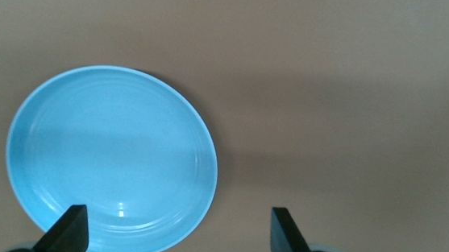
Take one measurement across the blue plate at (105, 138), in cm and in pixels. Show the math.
Actual size ≈ 20.1 cm
Edges: (18, 110), (206, 211)
Apparent size = √((206 - 18)² + (211 - 110)²) = 213 px
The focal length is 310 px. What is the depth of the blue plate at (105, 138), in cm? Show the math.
Depth = focal length · actual size / apparent size = 310 · 20.1 / 213 = 29.3 cm
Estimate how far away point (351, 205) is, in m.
0.327
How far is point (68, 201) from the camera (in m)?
0.325
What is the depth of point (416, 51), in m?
0.287
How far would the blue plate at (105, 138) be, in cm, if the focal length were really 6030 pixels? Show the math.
Depth = focal length · actual size / apparent size = 6030 · 20.1 / 213 = 569.0 cm
